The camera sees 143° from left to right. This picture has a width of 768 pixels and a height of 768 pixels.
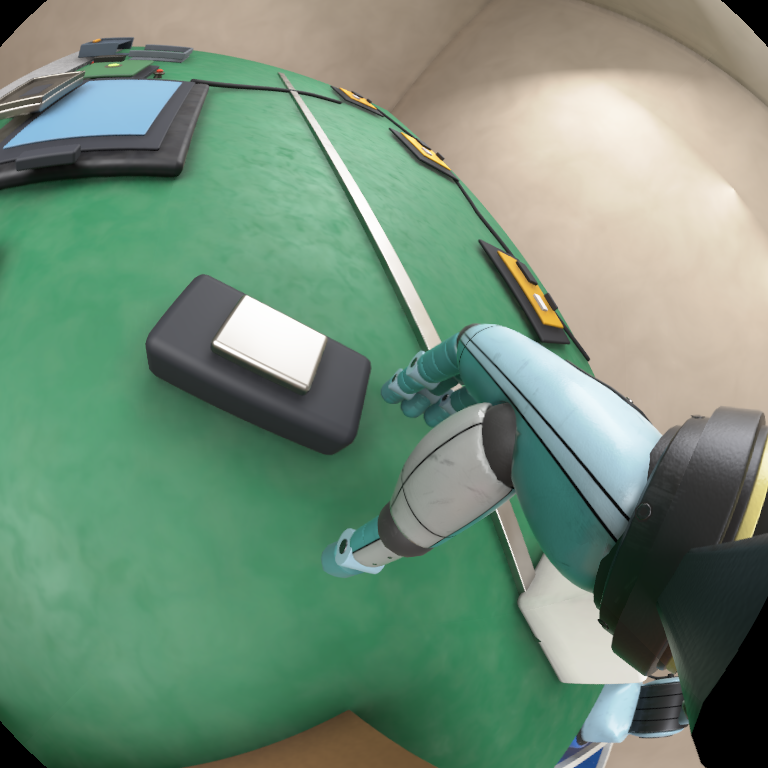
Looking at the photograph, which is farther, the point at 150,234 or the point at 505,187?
the point at 505,187

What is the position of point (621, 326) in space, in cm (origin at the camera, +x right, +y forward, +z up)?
(127.5, 129.1, 30.9)

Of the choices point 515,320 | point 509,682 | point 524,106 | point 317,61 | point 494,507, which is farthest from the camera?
point 317,61

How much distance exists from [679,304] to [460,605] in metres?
1.736

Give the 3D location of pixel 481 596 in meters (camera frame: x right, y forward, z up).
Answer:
(0.096, 0.243, -0.210)

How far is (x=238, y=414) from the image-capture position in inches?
7.68

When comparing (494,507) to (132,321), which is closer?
(494,507)

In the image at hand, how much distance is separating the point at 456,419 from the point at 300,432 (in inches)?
5.27

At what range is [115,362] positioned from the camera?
165 mm

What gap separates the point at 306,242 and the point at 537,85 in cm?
247.6

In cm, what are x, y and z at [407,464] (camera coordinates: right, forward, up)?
(0.8, 10.3, -2.8)

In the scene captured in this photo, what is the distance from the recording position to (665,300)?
1.069m

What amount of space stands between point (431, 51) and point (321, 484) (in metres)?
3.732

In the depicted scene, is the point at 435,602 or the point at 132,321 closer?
the point at 132,321

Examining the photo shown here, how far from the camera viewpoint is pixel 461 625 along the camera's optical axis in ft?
0.710

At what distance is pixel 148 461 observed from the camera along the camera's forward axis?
0.510 ft

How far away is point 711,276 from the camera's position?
0.831m

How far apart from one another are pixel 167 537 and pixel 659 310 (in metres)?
1.889

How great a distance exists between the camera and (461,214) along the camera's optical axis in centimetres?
77.8

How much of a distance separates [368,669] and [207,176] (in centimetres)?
55.8

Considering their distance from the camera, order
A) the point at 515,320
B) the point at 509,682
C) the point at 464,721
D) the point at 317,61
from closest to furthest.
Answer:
the point at 464,721
the point at 509,682
the point at 515,320
the point at 317,61

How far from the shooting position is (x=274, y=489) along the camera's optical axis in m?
0.198

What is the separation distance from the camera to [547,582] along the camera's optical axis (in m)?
0.253
